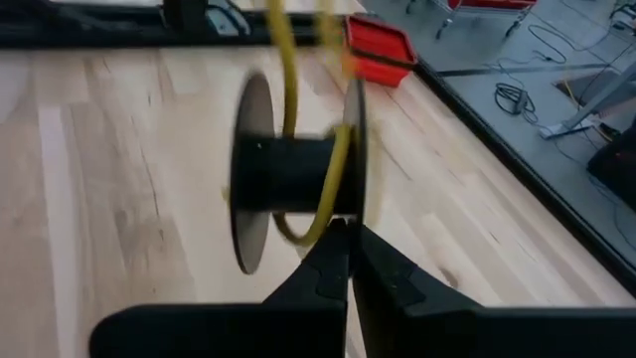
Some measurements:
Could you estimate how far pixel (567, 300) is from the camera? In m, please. 0.351 meters
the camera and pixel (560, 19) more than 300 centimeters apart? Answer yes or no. yes
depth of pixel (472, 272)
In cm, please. 33.8 centimeters
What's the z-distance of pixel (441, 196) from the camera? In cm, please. 39.8 centimeters
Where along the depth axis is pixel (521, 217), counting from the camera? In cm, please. 41.6 centimeters
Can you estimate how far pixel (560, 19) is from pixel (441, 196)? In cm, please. 537.9 centimeters
